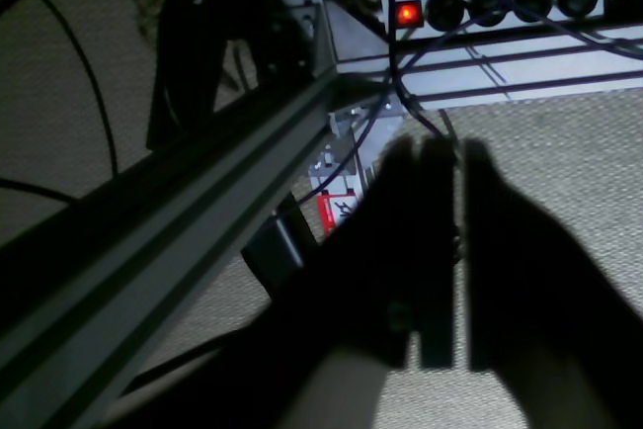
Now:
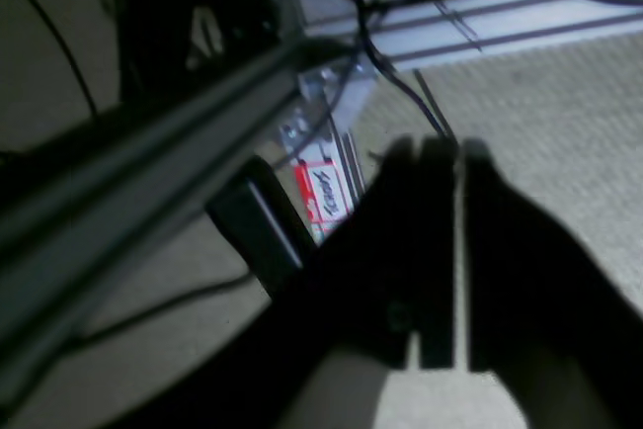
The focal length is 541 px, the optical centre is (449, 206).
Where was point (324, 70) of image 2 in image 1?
[354, 108]
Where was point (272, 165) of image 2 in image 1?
[299, 199]
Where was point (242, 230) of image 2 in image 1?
[261, 255]
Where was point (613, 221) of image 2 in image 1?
[626, 264]
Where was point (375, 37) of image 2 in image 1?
[405, 76]
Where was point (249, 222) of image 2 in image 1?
[268, 248]
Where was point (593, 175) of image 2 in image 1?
[609, 218]
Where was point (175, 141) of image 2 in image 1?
[219, 187]
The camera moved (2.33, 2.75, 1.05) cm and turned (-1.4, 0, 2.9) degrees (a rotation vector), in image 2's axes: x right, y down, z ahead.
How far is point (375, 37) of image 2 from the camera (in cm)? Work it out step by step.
Match in image 1: (405, 76)
Lens distortion: small
With the camera's turn undone = (405, 76) rotated by (1.4, 0, -2.9) degrees = (398, 64)
Shift in y = 64 − 37 = 27 px
Pixels from centre = 64 − 206 = -142 px
Depth = (focal length × move down − pixels from centre × move ahead) / shift = (541 × 2.75 − (-142) × 1.05) / 27 = (1487.75 − (-149.1)) / 27 = 1636.85 / 27 = 60.6 cm
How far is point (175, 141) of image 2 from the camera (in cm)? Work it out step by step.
Match in image 1: (219, 187)
Lens distortion: small
With the camera's turn undone = (219, 187) rotated by (1.4, 0, -2.9) degrees = (218, 185)
Shift in y = 185 − 141 = 44 px
Pixels from centre = 185 − 206 = -21 px
Depth = (focal length × move down − pixels from centre × move ahead) / shift = (541 × 2.75 − (-21) × 1.05) / 44 = (1487.75 − (-22.05)) / 44 = 1509.8 / 44 = 34.3 cm
